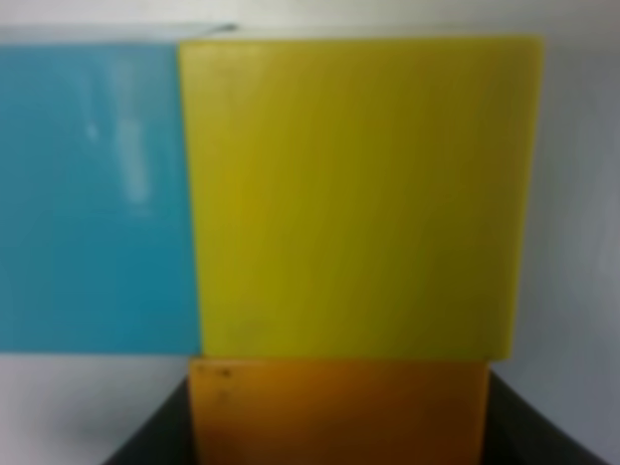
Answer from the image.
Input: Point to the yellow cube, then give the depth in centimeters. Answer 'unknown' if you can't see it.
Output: column 352, row 197, 8.8 cm
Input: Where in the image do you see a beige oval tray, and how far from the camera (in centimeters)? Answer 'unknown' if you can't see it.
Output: unknown
